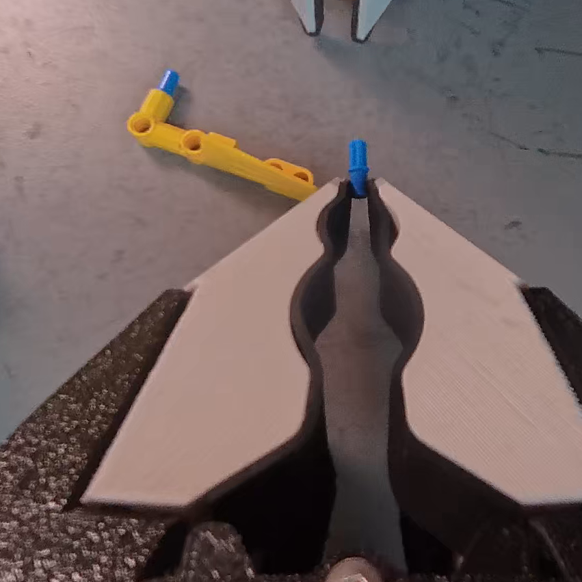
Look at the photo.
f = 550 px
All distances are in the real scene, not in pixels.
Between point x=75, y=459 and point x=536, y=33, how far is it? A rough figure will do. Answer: Roughly 18 cm in a straight line.
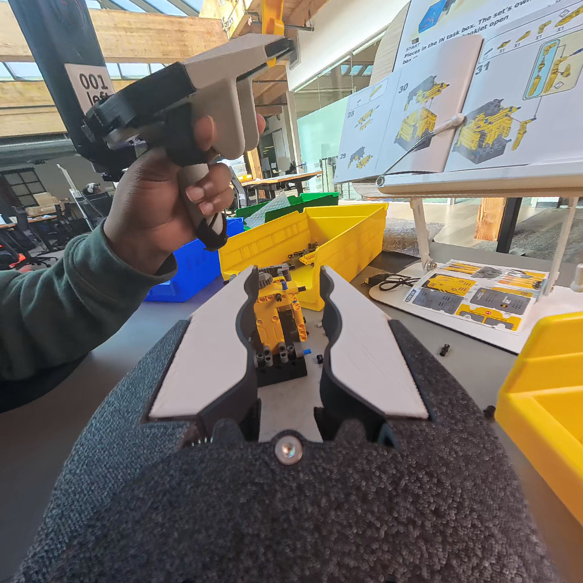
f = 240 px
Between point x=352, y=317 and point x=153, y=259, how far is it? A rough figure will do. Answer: Roughly 22 cm in a straight line.
